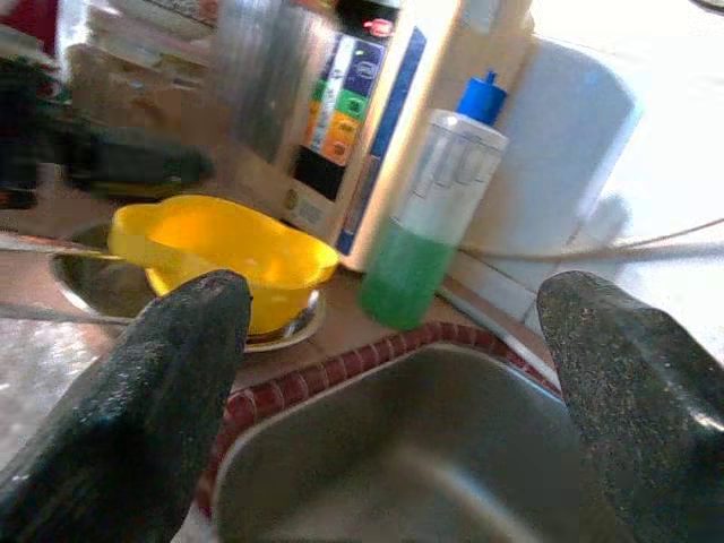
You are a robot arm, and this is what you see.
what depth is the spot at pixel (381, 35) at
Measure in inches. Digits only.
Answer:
14.0
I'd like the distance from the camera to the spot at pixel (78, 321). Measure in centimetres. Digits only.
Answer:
22.3
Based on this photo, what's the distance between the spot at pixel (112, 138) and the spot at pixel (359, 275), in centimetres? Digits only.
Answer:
26.1
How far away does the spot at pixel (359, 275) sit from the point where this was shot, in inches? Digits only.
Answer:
16.6
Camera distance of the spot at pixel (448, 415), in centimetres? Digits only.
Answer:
42.6
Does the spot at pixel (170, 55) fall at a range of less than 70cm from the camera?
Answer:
yes
